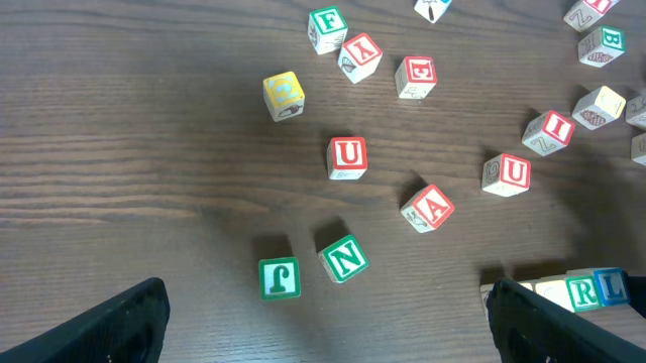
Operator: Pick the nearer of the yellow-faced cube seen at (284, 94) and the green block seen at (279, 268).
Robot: the green block
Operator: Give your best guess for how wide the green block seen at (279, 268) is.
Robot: about 2.9 cm
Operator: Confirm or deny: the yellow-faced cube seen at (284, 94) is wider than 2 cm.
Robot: yes
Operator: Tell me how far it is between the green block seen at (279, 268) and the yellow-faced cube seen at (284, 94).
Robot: about 15.2 cm
